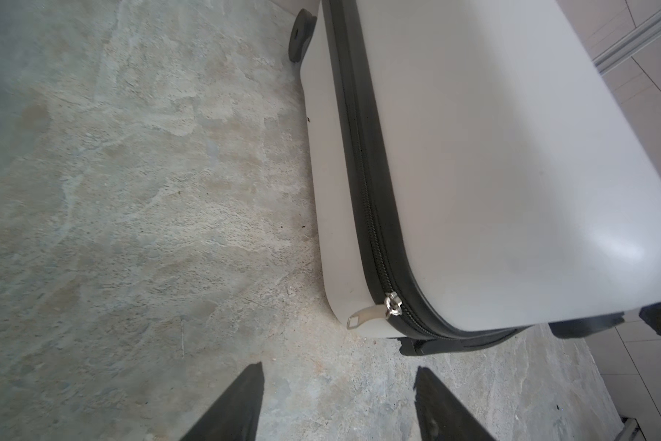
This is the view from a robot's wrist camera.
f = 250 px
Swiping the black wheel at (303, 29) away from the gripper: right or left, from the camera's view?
left
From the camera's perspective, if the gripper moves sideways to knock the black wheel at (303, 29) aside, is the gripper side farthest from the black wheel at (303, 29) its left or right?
right
